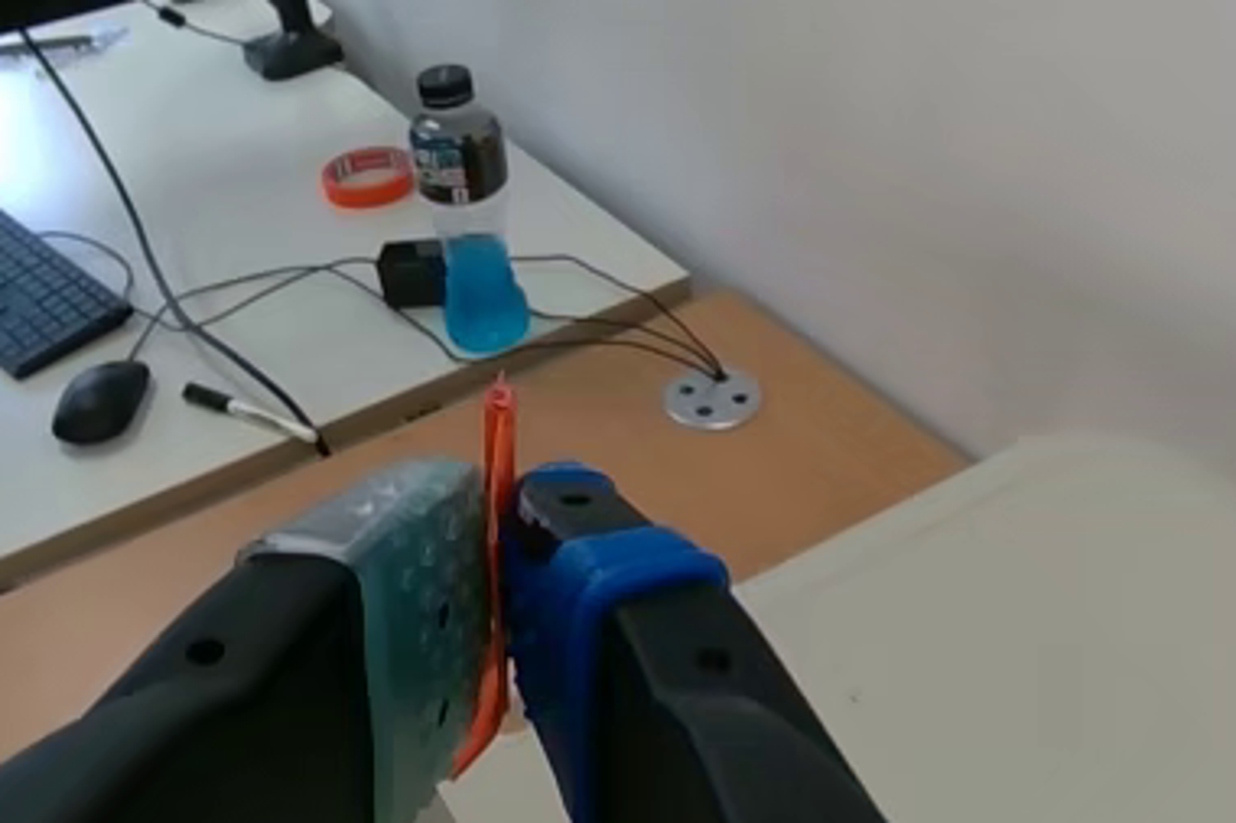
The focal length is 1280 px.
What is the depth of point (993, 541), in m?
0.536
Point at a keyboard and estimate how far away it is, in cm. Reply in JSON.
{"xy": [27, 307], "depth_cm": 111.9}
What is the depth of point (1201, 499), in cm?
54.4
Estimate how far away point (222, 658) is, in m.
0.089
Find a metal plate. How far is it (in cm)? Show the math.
Location: (707, 404)
Edges: (665, 401), (759, 401)
Apparent span = 759 - 665 = 94 px
Actual span: about 7.2 cm
Depth = focal length * actual span / apparent span = 1280 * 7.2 / 94 = 98.0 cm
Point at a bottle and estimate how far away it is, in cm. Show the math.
Location: (460, 148)
Edges: (444, 65), (492, 354)
Apparent span = sqrt((492 - 444)^2 + (354 - 65)^2) = 293 px
Actual span: about 23.0 cm
Depth = focal length * actual span / apparent span = 1280 * 23.0 / 293 = 100.5 cm
